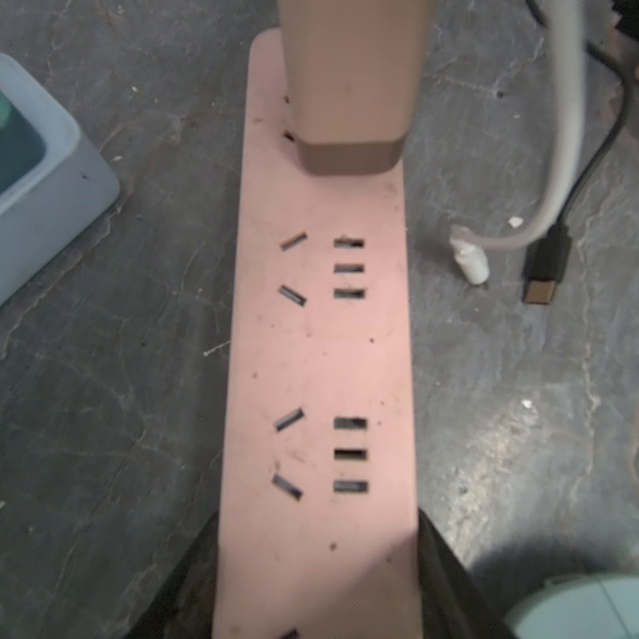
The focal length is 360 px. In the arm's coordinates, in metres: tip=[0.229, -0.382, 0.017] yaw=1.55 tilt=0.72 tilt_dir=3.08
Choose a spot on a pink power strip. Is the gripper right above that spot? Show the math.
Pink power strip: pixel (316, 343)
Where the gripper would land: (315, 524)
Offset right in the picture ≈ 0.000 m
Offset up in the picture ≈ 0.041 m
Picture right, in the arm's axes = (cos(yaw), sin(yaw)) = (cos(1.55), sin(1.55)) = (0.021, 1.000)
Picture up, in the arm's axes = (-sin(yaw), cos(yaw)) = (-1.000, 0.021)
Move = offset right × picture right + offset up × picture up = 0.000 × (0.021, 1.000) + 0.041 × (-1.000, 0.021) = (-0.041, 0.001) m
Goal = tip + move = (0.229, -0.382) + (-0.041, 0.001) = (0.188, -0.381) m
Distance to move = √((-0.041)² + 0.001²) = 0.041 m
Lined up (within 0.02 m)? 0.041 ≥ 0.02, so no
